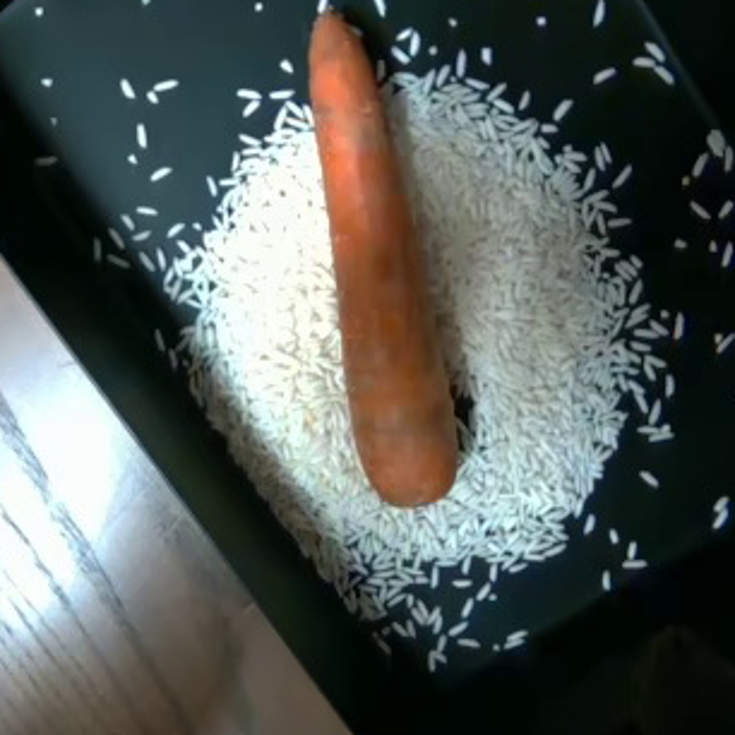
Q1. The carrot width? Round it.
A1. roughly 1 inch

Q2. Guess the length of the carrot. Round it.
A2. roughly 5 inches

